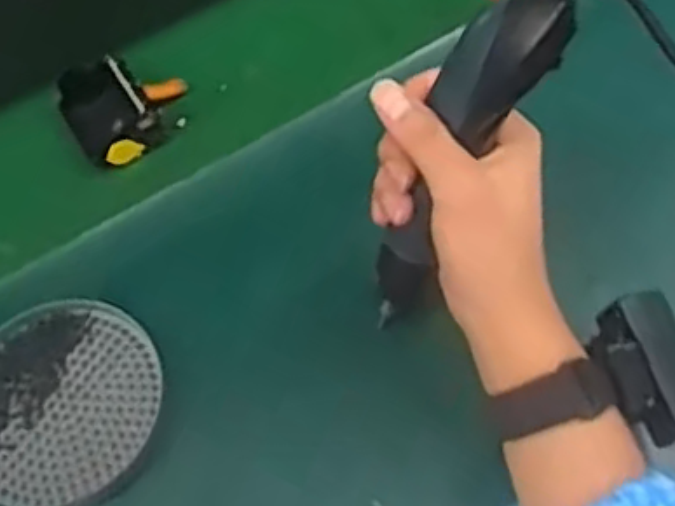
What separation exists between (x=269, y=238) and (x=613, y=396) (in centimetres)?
23.0

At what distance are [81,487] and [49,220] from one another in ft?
0.589

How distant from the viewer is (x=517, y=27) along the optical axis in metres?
0.419

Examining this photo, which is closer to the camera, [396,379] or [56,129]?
[396,379]

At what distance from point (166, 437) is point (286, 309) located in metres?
0.098

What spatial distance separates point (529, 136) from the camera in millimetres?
487

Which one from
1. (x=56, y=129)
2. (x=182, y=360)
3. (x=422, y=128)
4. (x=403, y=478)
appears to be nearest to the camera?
(x=422, y=128)

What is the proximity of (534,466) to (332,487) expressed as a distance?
0.116 meters

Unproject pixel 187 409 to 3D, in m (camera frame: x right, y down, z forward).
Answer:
(-0.086, 0.088, 0.583)

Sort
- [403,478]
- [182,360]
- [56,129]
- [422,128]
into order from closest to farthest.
[422,128]
[403,478]
[182,360]
[56,129]

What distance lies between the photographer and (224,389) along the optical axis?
584 mm

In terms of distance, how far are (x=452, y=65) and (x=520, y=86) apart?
0.123 feet

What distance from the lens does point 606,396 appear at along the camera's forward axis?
0.470 m

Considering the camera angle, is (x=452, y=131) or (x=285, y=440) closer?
(x=452, y=131)

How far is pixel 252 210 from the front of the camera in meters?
0.612

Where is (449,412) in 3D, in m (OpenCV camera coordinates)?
(0.060, 0.084, 0.542)

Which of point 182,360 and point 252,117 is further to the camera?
point 252,117

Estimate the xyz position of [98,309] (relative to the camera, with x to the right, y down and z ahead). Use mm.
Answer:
(-137, 32, 578)

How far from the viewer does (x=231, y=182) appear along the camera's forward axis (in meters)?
0.619

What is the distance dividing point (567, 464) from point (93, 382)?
0.259 m

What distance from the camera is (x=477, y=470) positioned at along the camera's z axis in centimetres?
52.1

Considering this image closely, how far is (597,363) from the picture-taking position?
0.473 m

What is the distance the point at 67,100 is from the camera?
0.676 meters
